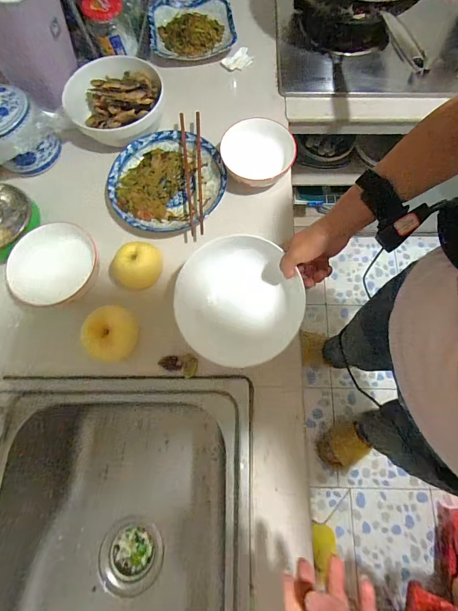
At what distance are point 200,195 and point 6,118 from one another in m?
0.32

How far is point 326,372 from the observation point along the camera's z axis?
125.1cm

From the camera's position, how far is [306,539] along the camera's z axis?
467 mm

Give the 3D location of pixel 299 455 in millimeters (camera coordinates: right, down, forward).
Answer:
(101, 191, 499)

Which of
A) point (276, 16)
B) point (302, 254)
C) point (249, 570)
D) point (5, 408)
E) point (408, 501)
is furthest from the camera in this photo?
point (408, 501)

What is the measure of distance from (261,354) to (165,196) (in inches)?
12.53

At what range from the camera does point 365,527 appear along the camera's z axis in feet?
3.85

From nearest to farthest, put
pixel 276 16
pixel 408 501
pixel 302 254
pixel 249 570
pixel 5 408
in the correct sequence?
pixel 302 254 → pixel 249 570 → pixel 5 408 → pixel 276 16 → pixel 408 501

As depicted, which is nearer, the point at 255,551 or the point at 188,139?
the point at 255,551

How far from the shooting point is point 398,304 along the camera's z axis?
0.41 meters

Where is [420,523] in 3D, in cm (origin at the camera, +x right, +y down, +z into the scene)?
(61.2, 64.7, 116.3)

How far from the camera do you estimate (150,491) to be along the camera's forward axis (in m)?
0.71

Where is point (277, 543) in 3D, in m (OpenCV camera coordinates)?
(0.065, 0.276, 0.473)

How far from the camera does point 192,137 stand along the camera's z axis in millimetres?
561

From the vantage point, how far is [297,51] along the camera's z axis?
0.58 metres

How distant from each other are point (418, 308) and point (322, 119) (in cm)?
43.1

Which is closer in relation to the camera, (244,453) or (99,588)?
(244,453)

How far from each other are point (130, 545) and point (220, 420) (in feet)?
1.16

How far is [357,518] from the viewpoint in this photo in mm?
1178

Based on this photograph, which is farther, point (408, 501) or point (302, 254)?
point (408, 501)

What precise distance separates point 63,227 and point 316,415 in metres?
1.03

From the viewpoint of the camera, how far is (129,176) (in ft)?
1.87

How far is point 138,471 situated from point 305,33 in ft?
3.05
